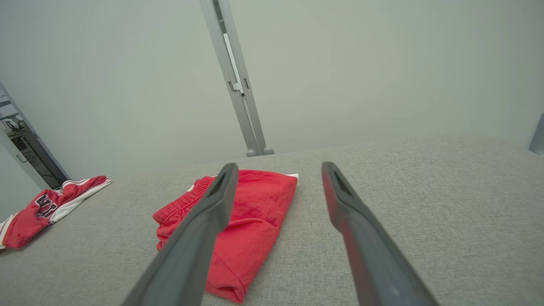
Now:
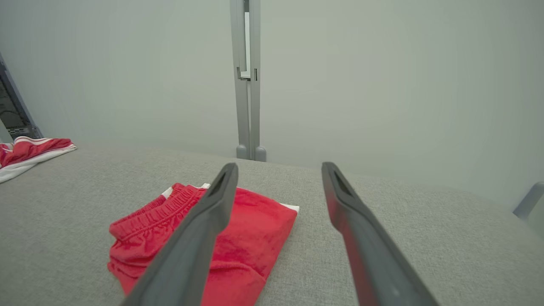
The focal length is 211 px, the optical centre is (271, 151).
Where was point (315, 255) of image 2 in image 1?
[318, 207]
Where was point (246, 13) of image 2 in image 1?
[225, 34]
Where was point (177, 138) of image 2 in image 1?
[194, 158]
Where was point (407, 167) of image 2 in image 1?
[408, 130]
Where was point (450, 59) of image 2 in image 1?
[416, 20]
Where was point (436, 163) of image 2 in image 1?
[435, 119]
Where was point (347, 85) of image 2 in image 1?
[329, 70]
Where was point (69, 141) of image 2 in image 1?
[105, 177]
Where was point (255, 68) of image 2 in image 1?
[244, 78]
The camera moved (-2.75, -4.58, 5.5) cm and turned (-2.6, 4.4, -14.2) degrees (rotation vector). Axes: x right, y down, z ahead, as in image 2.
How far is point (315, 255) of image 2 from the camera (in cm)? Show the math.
In image 1: (318, 207)
Lens distortion: small
Without the rotation = (318, 207) rotated by (2.6, -4.4, 14.2) degrees = (287, 204)
Shift in y = 204 - 255 = -51 px
Pixels from centre = 204 - 151 = 53 px
Depth = (focal length · move down - pixels from centre · move ahead) / shift = (211 · (-4.58) - 53 · 5.5) / (-51) = (-966.38 - 291.5) / (-51) = -1257.88 / (-51) = 24.7 cm
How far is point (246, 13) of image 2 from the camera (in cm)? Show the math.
In image 1: (225, 34)
Lens distortion: small
Without the rotation = (225, 34) rotated by (2.6, -4.4, 14.2) degrees = (239, 9)
Shift in x = 239 - 246 = -7 px, too small to triangulate
Estimated depth ≈ 56.6 cm
